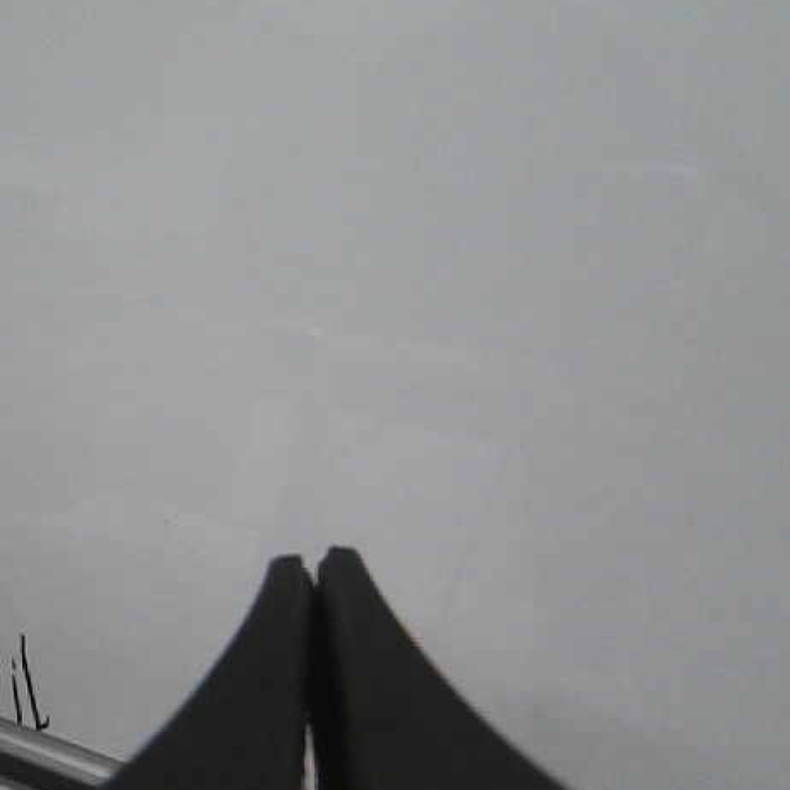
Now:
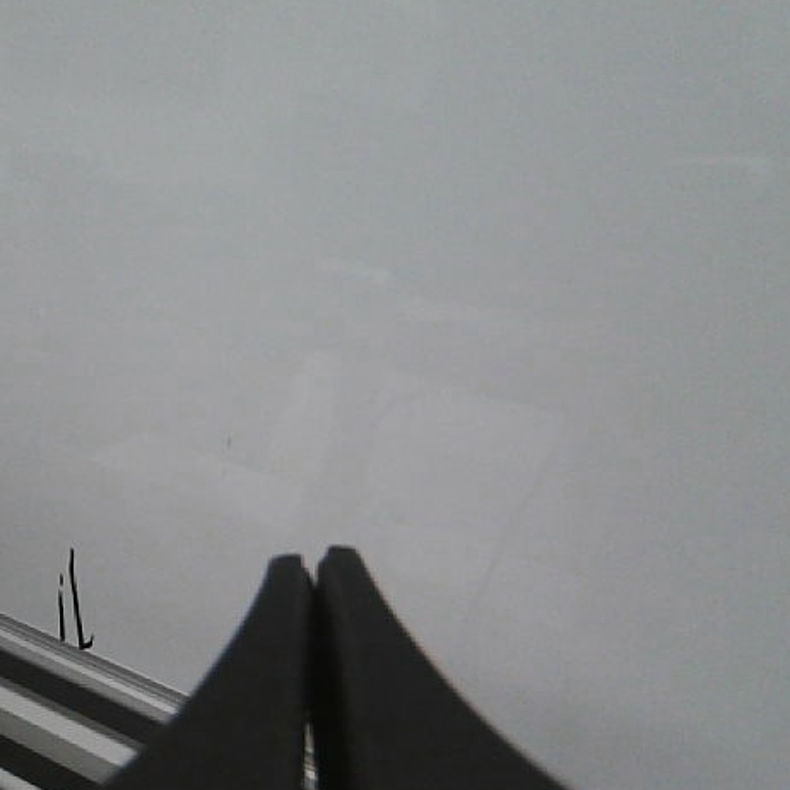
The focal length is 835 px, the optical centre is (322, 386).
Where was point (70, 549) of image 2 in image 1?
[21, 634]
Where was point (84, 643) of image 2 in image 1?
[41, 724]
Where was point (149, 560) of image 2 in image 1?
[98, 638]
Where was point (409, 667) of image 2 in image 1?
on the gripper
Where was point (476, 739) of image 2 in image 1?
on the gripper
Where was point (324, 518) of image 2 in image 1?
hidden
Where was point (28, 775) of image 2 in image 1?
out of view
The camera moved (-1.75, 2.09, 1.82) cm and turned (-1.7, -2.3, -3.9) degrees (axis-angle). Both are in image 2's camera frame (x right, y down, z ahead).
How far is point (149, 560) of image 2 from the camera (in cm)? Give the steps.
Match in image 1: (98, 638)
Lens distortion: small
Corrected for the turn = (98, 638) rotated by (1.7, 2.3, 3.9) degrees = (120, 594)
Shift in y = 594 − 560 = 34 px
Pixels from centre = 594 − 386 = 208 px
Depth = (focal length × move down − pixels from centre × move ahead) ÷ shift = (835 × 2.09 − 208 × 1.82) ÷ 34 = (1745.15 − 378.56) ÷ 34 = 1366.59 ÷ 34 = 40.2 cm
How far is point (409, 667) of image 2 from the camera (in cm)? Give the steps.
Match in image 1: it moves with the camera, so can't triangulate
Depth ≈ 8.4 cm
